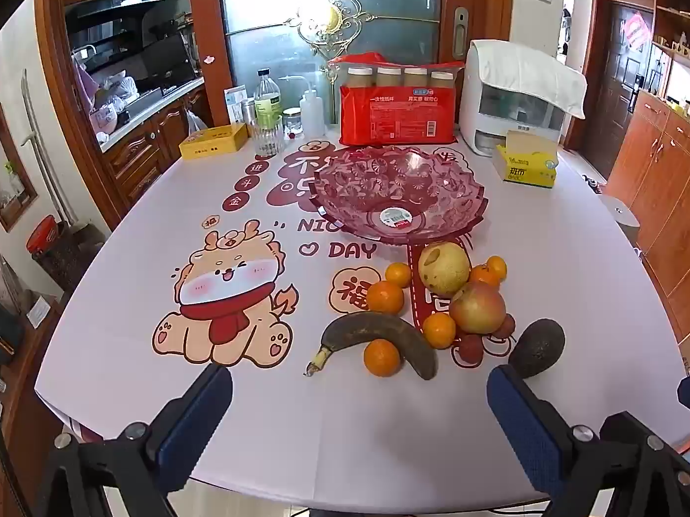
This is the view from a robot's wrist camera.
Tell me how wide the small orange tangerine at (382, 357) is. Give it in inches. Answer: Approximately 1.7 in
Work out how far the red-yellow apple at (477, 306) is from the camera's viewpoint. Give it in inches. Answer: Approximately 12.5 in
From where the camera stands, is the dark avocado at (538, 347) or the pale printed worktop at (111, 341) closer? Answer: The dark avocado
